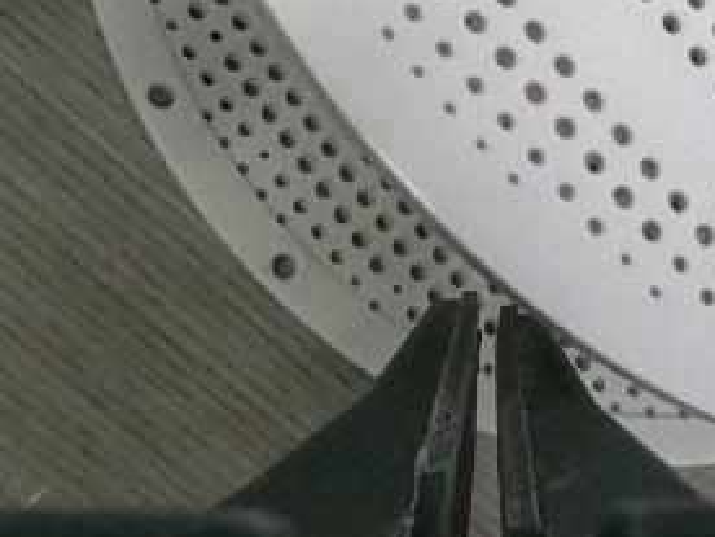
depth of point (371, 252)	6.7 inches
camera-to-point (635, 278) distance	4.3 inches
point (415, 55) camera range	4.2 inches
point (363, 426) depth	4.0 inches
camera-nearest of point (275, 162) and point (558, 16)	point (558, 16)
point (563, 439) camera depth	3.8 inches
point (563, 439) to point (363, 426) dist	0.7 inches
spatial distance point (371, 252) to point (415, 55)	2.6 inches
